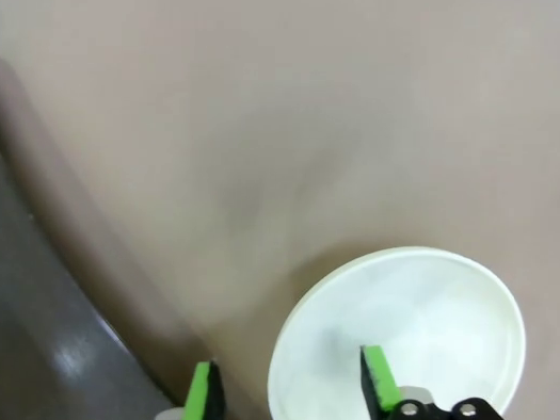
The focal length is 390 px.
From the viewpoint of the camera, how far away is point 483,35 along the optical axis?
0.585ft

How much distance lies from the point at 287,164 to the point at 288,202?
0.055 feet

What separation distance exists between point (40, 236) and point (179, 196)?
73 millimetres

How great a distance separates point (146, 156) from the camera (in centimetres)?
16.8

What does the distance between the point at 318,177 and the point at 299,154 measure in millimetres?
14

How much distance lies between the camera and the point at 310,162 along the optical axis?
0.570 ft

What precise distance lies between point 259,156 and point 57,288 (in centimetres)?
11.7

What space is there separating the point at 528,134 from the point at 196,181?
7.10 inches

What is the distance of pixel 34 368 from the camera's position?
6.57 inches

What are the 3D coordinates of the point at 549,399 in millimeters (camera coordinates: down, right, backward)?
(129, 190, -199)

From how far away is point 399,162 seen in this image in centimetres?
17.8

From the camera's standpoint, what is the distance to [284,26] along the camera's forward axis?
0.560 feet

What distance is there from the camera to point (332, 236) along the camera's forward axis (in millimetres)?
177

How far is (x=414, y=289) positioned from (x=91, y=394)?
169 mm

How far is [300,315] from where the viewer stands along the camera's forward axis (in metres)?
0.151

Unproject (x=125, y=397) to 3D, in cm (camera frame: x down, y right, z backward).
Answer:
(9.6, -7.9, -17.1)

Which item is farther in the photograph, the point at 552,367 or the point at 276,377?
the point at 552,367

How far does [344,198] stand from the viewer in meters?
0.176

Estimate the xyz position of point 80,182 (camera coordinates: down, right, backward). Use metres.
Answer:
(-0.013, -0.093, -0.165)
